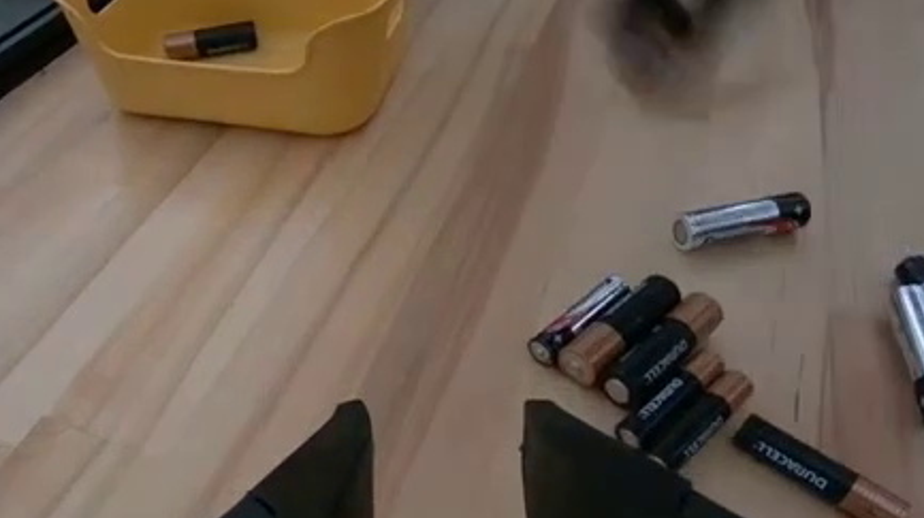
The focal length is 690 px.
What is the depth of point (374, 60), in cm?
29.6
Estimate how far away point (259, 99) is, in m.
0.30
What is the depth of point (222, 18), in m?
0.38
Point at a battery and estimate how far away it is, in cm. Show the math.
Location: (208, 39)
Opposite edges: (164, 49), (255, 35)
Size in pixels = √((255 - 164)² + (49 - 35)²) = 92 px
True size ≈ 4.8 cm
Distance from the camera = focal length · true size / size in pixels = 690 · 4.8 / 92 = 36.0 cm
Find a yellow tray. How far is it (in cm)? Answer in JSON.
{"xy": [327, 77], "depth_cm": 28.8}
